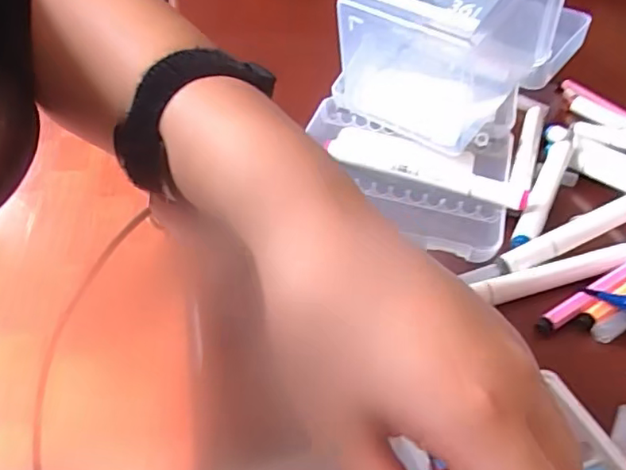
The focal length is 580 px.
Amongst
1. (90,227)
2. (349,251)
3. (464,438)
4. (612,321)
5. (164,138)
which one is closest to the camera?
(464,438)

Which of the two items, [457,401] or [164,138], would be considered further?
[164,138]

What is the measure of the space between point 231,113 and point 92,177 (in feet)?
4.489

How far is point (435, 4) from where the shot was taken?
1.244 feet

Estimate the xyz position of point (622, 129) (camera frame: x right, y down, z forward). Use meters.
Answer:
(0.249, -0.085, 0.470)

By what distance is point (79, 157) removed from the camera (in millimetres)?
1535

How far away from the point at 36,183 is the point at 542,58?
1305mm

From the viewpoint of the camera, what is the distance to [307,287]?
198 millimetres

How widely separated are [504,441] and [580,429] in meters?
0.144

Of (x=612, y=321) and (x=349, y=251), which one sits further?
(x=612, y=321)

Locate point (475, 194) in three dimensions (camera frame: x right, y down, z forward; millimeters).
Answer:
(109, -27, 390)

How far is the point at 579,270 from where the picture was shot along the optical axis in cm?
35.6

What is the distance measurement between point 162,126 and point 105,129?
0.055m

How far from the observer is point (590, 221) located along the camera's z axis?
1.201 ft

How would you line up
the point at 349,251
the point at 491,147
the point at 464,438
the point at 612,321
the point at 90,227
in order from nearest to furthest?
the point at 464,438, the point at 349,251, the point at 612,321, the point at 491,147, the point at 90,227

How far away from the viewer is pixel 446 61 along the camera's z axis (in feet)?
1.716

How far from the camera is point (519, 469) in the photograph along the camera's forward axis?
0.473ft

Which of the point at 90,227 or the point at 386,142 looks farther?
the point at 90,227

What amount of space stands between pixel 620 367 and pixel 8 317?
1210mm

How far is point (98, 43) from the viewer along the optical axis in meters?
0.258

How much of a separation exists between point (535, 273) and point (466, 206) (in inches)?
2.81

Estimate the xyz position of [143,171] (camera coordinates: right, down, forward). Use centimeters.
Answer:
(-7.2, -2.7, 24.8)

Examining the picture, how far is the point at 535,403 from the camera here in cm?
15.7
